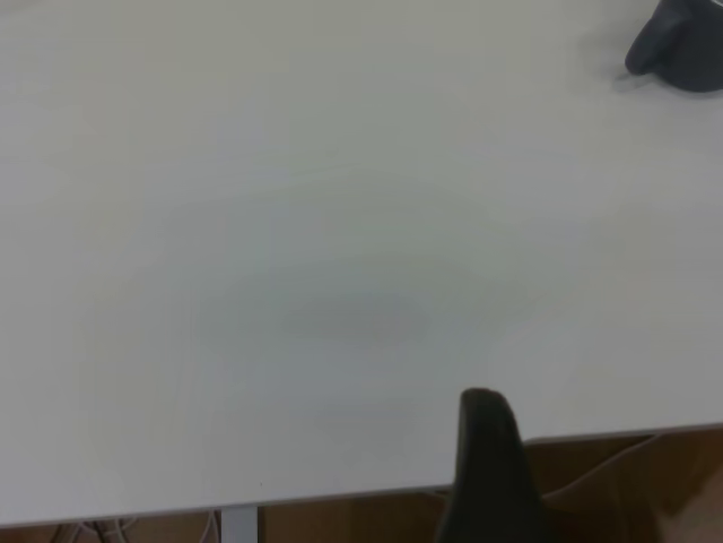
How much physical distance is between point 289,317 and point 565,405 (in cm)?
20.5

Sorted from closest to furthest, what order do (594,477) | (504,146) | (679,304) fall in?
(679,304) < (504,146) < (594,477)

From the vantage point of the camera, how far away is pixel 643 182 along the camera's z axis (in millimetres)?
552

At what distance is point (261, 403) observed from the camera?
0.485 m

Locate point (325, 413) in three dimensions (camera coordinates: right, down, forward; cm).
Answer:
(-3.0, 9.3, 48.2)

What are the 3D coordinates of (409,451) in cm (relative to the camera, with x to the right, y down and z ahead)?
(2.7, 11.7, 47.1)

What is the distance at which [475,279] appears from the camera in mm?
520

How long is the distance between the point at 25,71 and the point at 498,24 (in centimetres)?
41.6

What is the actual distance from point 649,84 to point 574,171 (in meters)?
0.112

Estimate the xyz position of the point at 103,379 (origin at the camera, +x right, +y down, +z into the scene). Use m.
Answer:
(-0.188, 0.071, 0.494)

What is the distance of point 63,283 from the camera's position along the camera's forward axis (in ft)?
1.721

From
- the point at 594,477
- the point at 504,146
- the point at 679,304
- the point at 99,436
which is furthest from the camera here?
the point at 594,477

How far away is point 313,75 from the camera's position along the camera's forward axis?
0.600 m

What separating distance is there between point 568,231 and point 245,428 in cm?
28.3

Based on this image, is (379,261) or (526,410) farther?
(379,261)

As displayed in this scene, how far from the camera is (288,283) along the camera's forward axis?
52.2cm

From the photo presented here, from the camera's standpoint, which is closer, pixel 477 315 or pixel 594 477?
pixel 477 315

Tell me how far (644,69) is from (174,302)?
41.8 centimetres

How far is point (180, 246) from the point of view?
53.6cm

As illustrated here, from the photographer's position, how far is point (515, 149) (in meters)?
0.566

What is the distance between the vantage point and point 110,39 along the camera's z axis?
0.620 metres

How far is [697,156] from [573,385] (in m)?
0.223
